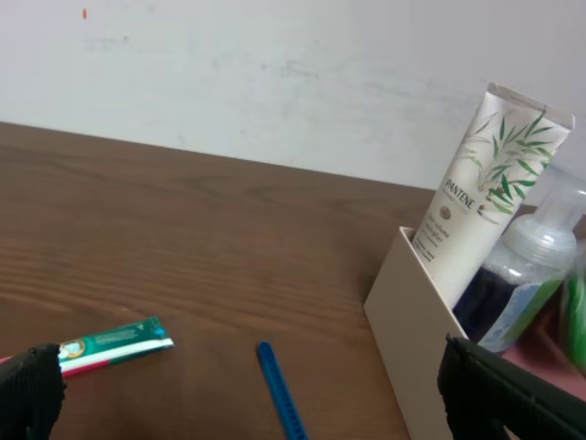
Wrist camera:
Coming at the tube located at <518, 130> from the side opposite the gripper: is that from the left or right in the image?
right
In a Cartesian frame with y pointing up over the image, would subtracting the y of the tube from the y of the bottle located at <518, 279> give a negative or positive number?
negative
